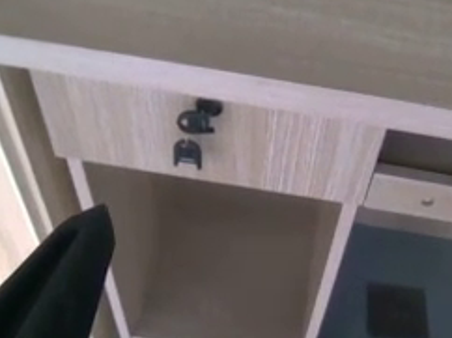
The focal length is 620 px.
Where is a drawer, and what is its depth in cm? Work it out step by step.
Pixel: (281, 152)
Edge pixels: (43, 113), (373, 166)
Span in the image = sqrt((373 - 43)^2 + (166 - 113)^2) = 334 px
True span ≈ 28.6 cm
Depth = focal length * true span / span in the image = 620 * 28.6 / 334 = 53.1 cm
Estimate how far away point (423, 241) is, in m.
1.232
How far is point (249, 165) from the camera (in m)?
0.546
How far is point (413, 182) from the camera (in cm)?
53.9
